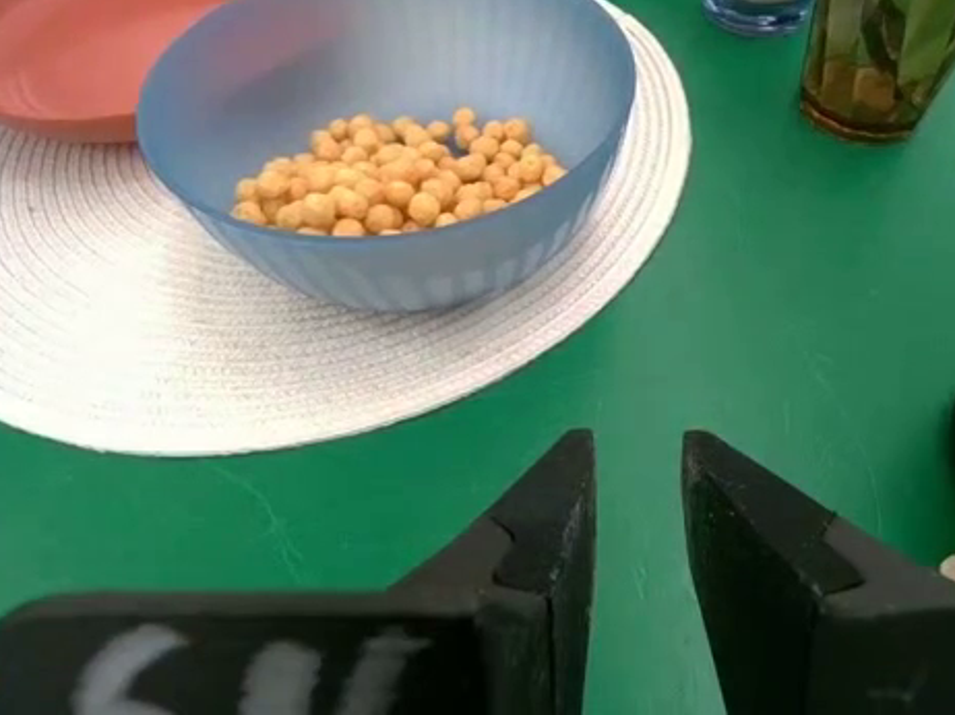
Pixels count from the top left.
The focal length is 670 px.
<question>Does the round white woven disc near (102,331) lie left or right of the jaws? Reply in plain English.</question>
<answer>Measured against the claw, the round white woven disc near (102,331) lies left.</answer>
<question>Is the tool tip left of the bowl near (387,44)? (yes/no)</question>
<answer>no</answer>
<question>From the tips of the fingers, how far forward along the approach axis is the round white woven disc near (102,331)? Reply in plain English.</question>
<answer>Counting only the direction the gripper points, the round white woven disc near (102,331) is ahead of the jaw tips by 14.4 centimeters.</answer>
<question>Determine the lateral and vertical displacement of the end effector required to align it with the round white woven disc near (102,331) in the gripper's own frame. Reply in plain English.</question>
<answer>In the end effector's frame, pointing the fingers straight at the round white woven disc near (102,331) calls for a shift of 19.2 centimeters left and 2.9 centimeters down.</answer>
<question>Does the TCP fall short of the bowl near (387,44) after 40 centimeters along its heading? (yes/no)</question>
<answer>no</answer>
